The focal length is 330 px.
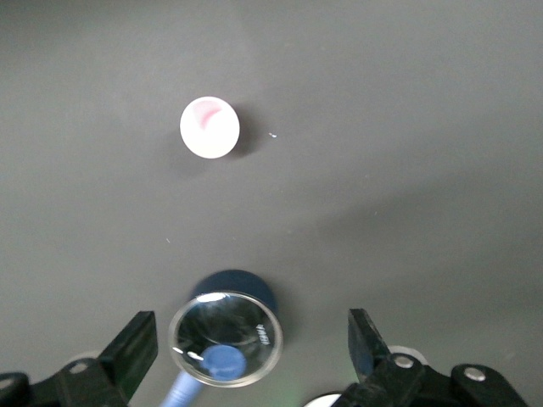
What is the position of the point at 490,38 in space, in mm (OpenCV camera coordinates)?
(320, -249, 481)

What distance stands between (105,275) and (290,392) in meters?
0.413

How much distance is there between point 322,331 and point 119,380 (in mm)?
539

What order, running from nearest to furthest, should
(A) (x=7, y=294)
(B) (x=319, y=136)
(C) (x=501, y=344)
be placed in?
(B) (x=319, y=136) → (A) (x=7, y=294) → (C) (x=501, y=344)

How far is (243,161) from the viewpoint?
1.706ft

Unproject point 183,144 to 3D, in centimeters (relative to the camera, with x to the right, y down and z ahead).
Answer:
(-14.1, -9.7, 51.0)

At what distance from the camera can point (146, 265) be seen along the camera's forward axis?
22.15 inches

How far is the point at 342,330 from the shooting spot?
1.994ft

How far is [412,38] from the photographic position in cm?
47.8

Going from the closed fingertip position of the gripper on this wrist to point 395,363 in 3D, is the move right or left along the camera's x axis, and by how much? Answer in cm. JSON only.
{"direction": "right", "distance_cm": 4.9}

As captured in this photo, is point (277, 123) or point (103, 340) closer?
point (277, 123)

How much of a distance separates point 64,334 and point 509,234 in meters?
0.813

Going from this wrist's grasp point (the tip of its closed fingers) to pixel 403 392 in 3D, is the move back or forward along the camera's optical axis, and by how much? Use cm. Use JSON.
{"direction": "back", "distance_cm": 7.2}

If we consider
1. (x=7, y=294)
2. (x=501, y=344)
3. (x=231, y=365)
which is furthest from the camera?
(x=501, y=344)

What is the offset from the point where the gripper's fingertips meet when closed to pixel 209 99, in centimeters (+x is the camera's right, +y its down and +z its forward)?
(-7.1, -19.8, 25.1)

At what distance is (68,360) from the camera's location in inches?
23.97

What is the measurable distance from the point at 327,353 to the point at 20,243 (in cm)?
57.2

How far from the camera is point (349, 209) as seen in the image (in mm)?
546

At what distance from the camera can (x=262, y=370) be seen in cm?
52.6

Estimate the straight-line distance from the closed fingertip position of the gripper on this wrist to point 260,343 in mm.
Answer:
389

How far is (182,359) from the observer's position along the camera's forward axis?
51.4cm

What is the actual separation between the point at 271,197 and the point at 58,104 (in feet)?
1.152

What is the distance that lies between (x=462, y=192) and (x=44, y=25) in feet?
2.242

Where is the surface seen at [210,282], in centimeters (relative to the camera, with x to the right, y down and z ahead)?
(-10.4, 12.5, 54.0)

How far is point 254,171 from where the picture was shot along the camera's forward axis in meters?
0.524

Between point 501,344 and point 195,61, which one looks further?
point 501,344

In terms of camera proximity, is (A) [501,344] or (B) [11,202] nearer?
(B) [11,202]
